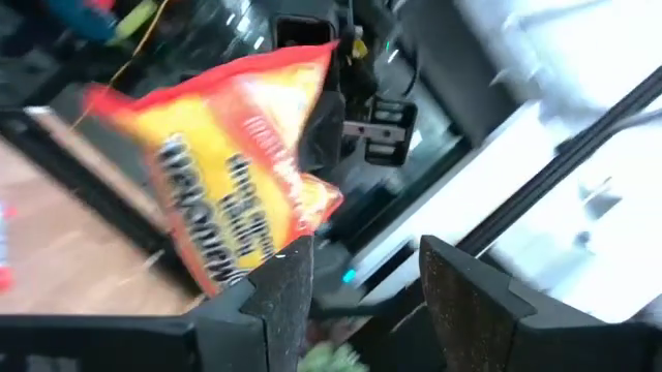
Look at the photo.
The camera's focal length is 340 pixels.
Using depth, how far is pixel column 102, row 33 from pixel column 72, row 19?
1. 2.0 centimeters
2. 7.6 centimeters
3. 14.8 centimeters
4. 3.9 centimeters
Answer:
3.
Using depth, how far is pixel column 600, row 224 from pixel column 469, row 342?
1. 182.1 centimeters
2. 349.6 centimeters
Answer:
2.
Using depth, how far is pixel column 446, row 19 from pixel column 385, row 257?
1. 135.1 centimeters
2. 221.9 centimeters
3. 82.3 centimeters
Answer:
2.
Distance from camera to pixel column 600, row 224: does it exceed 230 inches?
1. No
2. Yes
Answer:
1.
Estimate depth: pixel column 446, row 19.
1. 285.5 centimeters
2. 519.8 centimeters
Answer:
1.
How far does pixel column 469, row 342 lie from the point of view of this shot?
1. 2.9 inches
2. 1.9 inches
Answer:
1.
